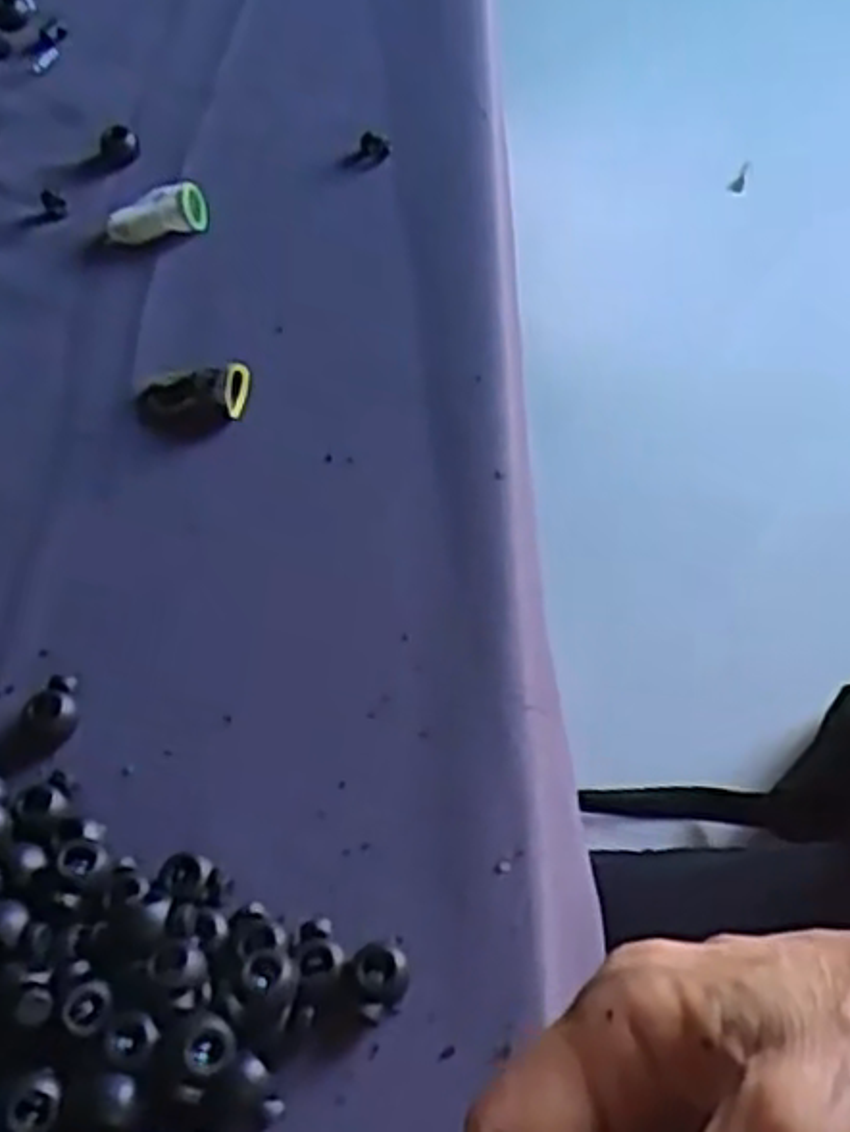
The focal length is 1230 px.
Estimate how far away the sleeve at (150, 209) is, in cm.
46.5
